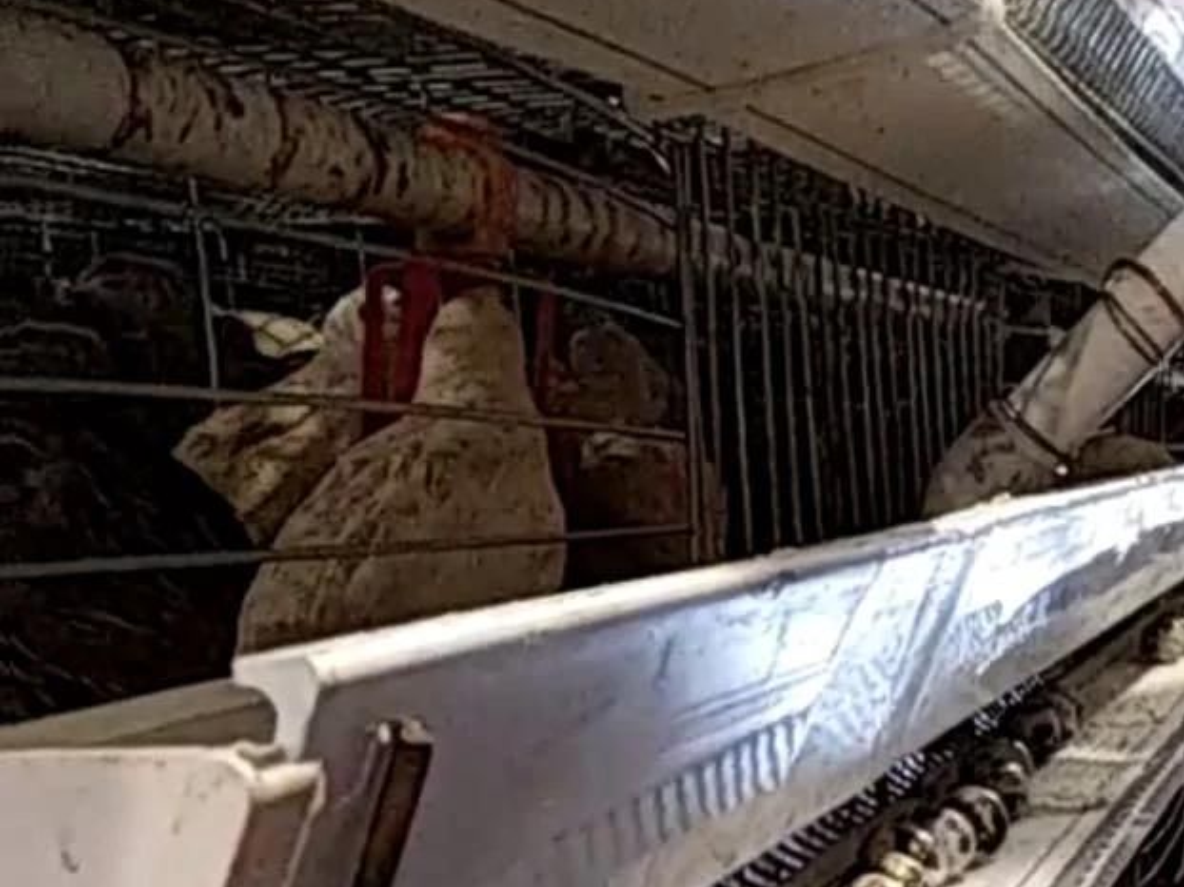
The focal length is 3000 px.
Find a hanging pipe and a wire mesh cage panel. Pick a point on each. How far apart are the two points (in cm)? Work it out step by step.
Hanging pipe: pixel (1125, 332), depth: about 230.3 cm
Wire mesh cage panel: pixel (825, 347), depth: about 239.4 cm
Gap across the image: about 22.6 cm
Depth gap = 239.4 - 230.3 = 9.1 cm
Distance = sqrt(gap across the image^2 + depth gap^2) = sqrt(22.6^2 + 9.1^2) = 24.4 cm
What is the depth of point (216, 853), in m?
0.994
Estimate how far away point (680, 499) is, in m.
1.790
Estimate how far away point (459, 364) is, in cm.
154.3
